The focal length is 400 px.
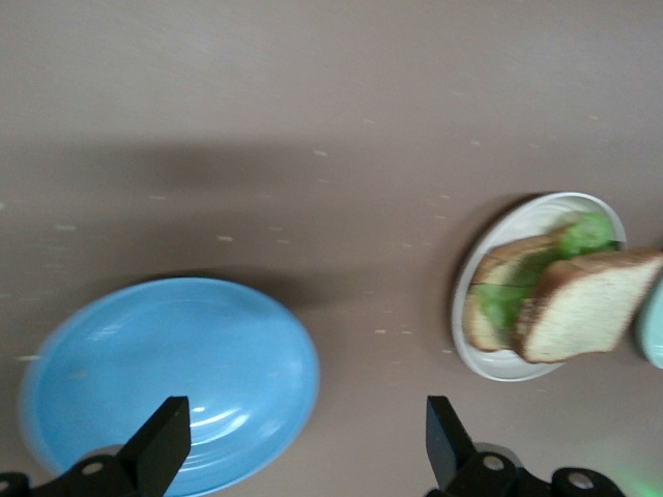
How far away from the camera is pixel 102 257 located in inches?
10.67

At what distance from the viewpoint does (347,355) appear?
36.7 cm

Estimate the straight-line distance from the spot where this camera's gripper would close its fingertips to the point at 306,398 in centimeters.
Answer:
18.8

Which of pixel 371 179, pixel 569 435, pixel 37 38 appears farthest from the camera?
pixel 569 435

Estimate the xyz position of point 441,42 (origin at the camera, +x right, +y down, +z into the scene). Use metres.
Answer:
(0.080, -0.156, 0.297)

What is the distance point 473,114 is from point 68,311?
0.339 m

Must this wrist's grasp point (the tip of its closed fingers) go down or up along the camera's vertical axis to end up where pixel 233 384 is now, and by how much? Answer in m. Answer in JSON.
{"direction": "down", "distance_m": 0.047}

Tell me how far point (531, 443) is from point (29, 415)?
536 millimetres

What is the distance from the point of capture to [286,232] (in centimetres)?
30.8

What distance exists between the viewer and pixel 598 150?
1.249ft

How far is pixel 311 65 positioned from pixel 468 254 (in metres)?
0.216

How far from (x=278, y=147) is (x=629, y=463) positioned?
714 mm

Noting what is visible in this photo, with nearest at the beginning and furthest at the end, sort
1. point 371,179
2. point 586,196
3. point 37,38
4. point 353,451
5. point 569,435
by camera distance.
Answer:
point 37,38 → point 371,179 → point 586,196 → point 353,451 → point 569,435

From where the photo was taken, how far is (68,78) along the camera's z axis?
23.2 cm

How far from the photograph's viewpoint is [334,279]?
335 millimetres

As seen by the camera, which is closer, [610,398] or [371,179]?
[371,179]

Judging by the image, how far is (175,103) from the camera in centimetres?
25.4

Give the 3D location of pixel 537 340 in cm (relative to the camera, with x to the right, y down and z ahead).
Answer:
(17.2, 7.4, 33.9)

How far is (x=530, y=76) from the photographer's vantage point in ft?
1.084

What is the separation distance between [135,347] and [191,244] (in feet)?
0.289

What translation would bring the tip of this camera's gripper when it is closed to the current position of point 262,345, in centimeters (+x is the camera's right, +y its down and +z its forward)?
(-4.8, 1.3, 16.2)

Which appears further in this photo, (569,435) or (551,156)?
(569,435)

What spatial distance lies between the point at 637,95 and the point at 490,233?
198mm

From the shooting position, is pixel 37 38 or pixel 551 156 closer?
pixel 37 38

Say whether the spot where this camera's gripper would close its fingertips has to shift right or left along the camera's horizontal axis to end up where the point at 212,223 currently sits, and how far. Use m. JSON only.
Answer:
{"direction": "left", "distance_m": 0.077}

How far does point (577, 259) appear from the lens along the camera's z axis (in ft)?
1.172

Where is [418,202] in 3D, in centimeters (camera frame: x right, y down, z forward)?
(7.0, -4.2, 33.6)
